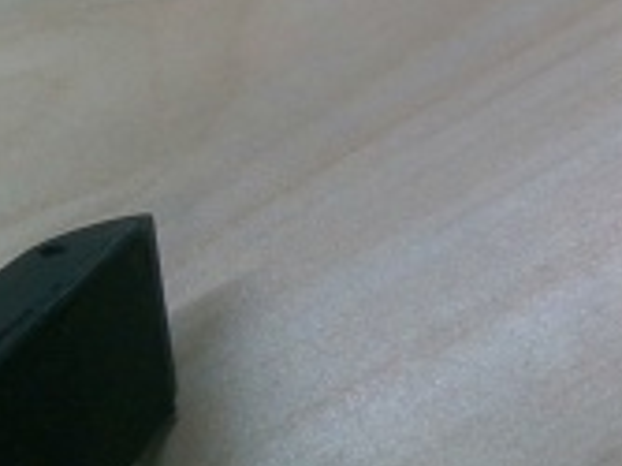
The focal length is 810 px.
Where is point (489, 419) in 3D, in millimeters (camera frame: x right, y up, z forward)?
(16, -17, 71)

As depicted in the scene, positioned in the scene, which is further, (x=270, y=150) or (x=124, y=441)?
(x=270, y=150)

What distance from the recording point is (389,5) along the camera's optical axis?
3.61 inches

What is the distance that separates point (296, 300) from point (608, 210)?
0.032m

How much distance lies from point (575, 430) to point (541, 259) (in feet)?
0.054

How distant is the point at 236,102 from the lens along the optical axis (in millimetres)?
90

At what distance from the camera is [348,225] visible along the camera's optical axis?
81mm

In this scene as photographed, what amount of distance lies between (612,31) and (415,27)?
0.88 inches

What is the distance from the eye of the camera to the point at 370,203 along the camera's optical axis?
0.269 feet

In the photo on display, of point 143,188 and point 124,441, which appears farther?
point 143,188

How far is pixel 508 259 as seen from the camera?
7.7cm

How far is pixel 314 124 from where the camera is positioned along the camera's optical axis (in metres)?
0.087

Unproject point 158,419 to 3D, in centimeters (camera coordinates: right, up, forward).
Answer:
(-1.2, -1.5, 6.9)

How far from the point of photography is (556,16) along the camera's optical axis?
3.45 inches

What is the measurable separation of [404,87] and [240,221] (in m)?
0.022

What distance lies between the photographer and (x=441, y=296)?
77mm

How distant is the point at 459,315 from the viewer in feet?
0.248

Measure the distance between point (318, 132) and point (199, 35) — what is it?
19 mm

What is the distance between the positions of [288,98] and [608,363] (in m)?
0.043

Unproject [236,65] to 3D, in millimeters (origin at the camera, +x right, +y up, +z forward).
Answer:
(-8, 19, 92)
